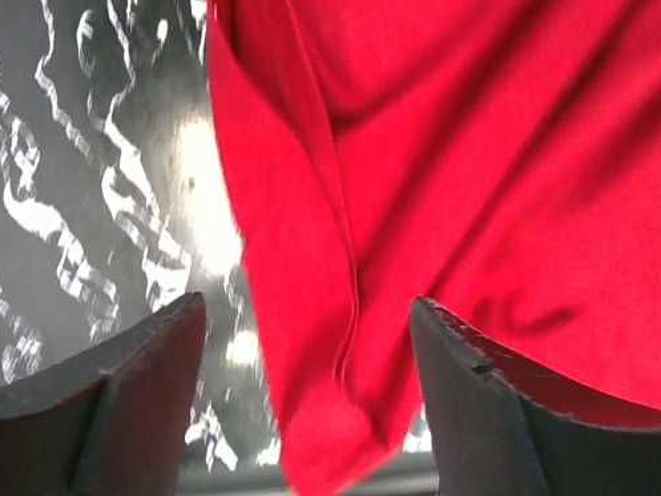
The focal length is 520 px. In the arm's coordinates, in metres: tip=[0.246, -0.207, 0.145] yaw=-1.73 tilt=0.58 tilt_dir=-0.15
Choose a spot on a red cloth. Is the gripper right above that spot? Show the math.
Red cloth: pixel (474, 115)
Where the gripper would land: (312, 218)
Gap right in the image: about 0.073 m
Gap up in the image: about 0.052 m
Image right, in the arm's axes = (cos(yaw), sin(yaw)) = (cos(-1.73), sin(-1.73)) = (-0.159, -0.987)
Image up, in the arm's axes = (-sin(yaw), cos(yaw)) = (0.987, -0.159)
Move = gap right * image right + gap up * image up = 0.073 * (-0.159, -0.987) + 0.052 * (0.987, -0.159) = (0.040, -0.080) m
Goal = tip + move = (0.246, -0.207) + (0.040, -0.080) = (0.286, -0.287) m
Distance to move = sqrt(0.040^2 + (-0.080)^2) = 0.089 m
Lined up (within 0.02 m)? 0.089 >= 0.02, so no
